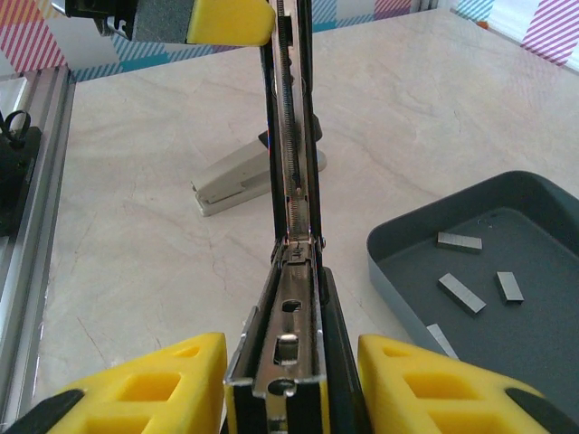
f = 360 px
### Along the viewing direction, how far away is the grey stapler @ (236, 181)? Round it.
About 36 cm.

### In this picture, how far from the camera is the table @ (136, 270)? Round it.
About 33 cm.

### For pixel (375, 62) and pixel (384, 410), whose distance to the camera is larger?
Pixel (375, 62).

### Compute the depth of pixel (198, 380) in camera coordinates. Round it.
About 7 cm.

### Is it the case that pixel (76, 34) is closer to the camera than pixel (477, 268)? True or false?
False.

